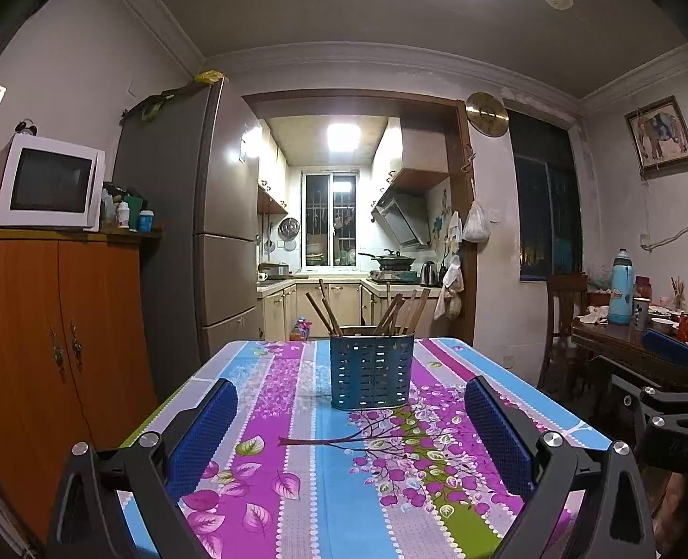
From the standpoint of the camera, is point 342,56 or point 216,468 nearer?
point 216,468

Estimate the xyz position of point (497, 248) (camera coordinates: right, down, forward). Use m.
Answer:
(0.986, -0.209, 1.654)

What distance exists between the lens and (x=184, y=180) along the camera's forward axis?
0.96 m

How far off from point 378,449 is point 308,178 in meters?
3.91

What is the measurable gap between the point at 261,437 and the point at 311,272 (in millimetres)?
3405

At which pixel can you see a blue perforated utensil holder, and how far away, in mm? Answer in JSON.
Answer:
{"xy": [372, 372], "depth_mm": 472}

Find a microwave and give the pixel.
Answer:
(50, 181)

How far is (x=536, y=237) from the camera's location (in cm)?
174.2

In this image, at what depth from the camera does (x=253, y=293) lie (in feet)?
4.79

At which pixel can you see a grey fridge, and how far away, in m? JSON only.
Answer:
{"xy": [212, 240], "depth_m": 1.021}

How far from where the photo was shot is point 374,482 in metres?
0.29

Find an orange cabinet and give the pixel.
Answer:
[50,351]

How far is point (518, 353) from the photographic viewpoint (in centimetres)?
170.8

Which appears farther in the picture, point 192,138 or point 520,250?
point 520,250

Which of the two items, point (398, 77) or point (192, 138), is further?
point (398, 77)

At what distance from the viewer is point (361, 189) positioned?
3.88m

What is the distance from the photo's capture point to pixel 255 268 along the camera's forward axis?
4.856ft

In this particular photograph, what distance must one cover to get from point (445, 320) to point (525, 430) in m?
2.02

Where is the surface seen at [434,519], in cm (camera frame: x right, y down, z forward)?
(9.6, 25.5, 21.3)

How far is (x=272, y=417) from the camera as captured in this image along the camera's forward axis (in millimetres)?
446

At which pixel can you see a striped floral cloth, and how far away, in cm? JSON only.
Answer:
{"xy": [351, 499], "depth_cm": 25.6}

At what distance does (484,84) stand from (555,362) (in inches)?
83.74
